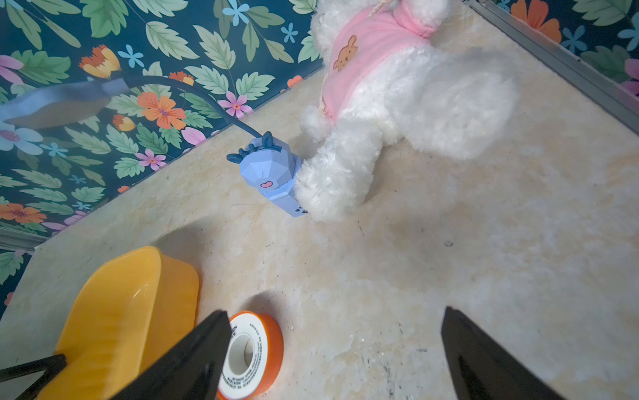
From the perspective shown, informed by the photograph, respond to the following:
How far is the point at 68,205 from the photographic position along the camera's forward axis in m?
0.554

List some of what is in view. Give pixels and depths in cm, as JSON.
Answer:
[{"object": "white-faced roll", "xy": [252, 353], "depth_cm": 23.1}]

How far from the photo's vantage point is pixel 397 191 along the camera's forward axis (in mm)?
248

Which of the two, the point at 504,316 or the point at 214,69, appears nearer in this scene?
the point at 504,316

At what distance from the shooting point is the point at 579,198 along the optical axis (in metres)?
0.183

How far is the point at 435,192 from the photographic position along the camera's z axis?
0.231m

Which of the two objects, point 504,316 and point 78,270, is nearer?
point 504,316

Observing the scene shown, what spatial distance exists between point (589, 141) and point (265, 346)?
1.118ft

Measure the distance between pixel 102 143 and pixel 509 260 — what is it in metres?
0.690

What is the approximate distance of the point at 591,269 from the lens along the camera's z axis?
6.42 inches

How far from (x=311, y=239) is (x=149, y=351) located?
0.616 feet

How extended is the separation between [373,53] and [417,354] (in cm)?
25.5

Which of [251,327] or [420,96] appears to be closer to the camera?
[420,96]

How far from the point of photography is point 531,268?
17.7 cm

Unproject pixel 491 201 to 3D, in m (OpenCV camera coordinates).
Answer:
(0.152, 0.006, 0.208)

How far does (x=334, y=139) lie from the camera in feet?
0.721

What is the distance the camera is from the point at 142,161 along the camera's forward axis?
0.512 m

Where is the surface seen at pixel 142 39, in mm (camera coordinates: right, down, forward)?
(-293, -231, 355)
